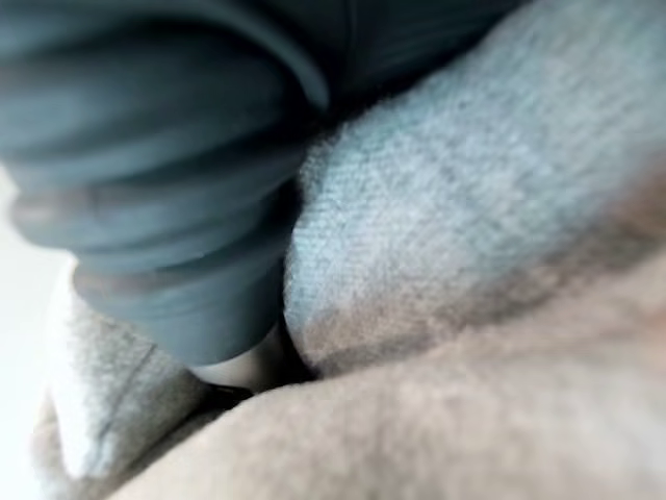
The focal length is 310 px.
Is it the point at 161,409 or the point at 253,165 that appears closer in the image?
the point at 253,165

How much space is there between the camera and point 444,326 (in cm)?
6.5

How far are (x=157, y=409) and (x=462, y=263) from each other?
75 millimetres

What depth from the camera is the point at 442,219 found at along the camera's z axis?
0.205 feet

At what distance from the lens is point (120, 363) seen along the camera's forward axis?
0.218ft

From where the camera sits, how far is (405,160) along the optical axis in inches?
2.47

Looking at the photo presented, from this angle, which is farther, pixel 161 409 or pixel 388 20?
pixel 161 409

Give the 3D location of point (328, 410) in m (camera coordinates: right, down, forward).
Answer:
(0.001, 0.029, 0.061)

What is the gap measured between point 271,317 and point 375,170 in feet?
0.128

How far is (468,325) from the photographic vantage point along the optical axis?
0.205ft

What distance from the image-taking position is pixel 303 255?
69mm

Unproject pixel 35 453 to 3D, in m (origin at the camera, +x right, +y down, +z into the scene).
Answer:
(-0.067, 0.044, 0.071)

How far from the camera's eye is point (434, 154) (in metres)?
0.061

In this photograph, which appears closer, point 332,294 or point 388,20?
point 388,20

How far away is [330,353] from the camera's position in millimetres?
74

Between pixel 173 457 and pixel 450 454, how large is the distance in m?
0.056

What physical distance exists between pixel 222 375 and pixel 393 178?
0.192 ft

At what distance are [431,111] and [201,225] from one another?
0.154 ft

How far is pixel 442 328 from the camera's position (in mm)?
65

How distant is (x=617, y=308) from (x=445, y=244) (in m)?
0.028

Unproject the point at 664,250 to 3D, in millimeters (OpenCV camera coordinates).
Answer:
(53, -2, 48)
